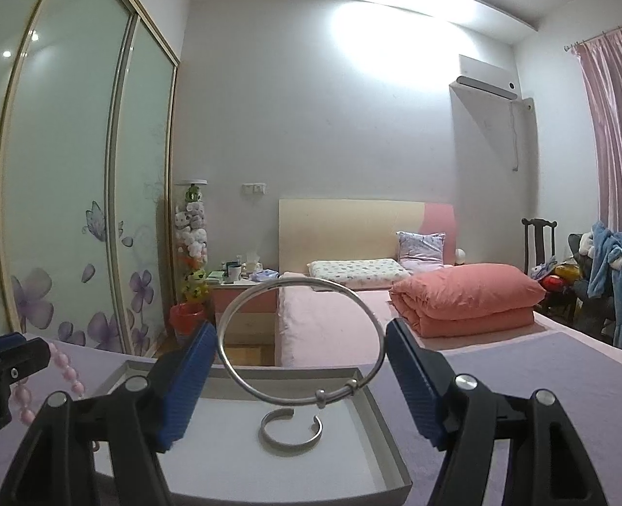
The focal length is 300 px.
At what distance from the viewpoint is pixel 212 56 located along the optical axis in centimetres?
203.3

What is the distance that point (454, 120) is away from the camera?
2300 millimetres

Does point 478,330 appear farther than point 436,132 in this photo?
No

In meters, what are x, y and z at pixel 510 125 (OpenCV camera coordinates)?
(2.078, -1.299, 2.365)

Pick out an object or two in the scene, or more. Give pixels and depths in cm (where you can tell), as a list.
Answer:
- big thin silver bangle (300, 343)
- tray (377, 421): 26.9 cm

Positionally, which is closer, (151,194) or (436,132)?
(151,194)

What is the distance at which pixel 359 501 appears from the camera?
0.164 meters

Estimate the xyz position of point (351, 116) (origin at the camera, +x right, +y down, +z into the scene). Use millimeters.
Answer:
(335, -1098, 2219)

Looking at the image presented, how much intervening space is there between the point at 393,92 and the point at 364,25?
0.739 meters

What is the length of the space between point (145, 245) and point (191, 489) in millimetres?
1867

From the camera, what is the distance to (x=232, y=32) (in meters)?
2.019

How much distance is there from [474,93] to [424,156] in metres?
0.974

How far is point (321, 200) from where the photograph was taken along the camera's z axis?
222.9 centimetres

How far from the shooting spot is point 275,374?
0.361m

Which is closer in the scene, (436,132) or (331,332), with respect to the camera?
(331,332)

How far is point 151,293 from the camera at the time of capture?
6.026 ft

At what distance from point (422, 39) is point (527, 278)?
7.840ft

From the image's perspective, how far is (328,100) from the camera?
2.185 meters
